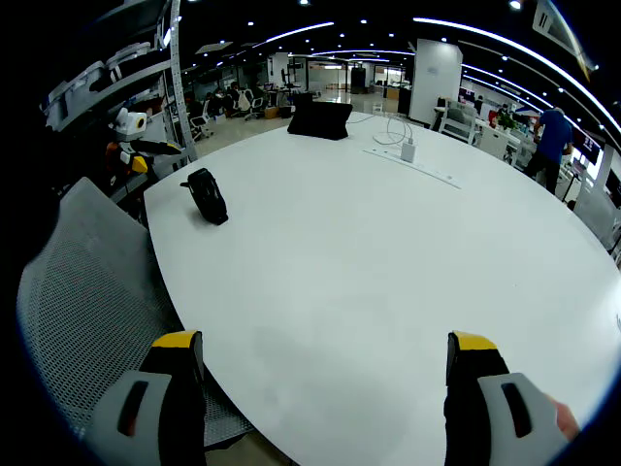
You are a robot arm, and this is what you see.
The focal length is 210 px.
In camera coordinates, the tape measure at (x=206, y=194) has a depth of 31 centimetres.
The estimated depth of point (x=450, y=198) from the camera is 38 centimetres.
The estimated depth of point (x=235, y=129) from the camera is 362 centimetres.
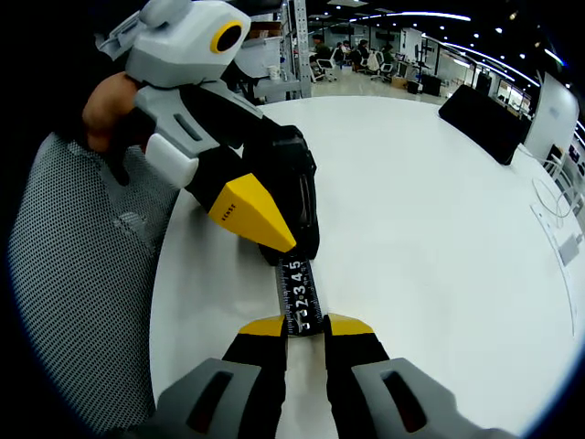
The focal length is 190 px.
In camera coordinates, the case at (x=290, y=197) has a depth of 11 centimetres.
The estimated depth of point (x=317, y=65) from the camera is 298 centimetres.
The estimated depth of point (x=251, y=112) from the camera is 14 centimetres.
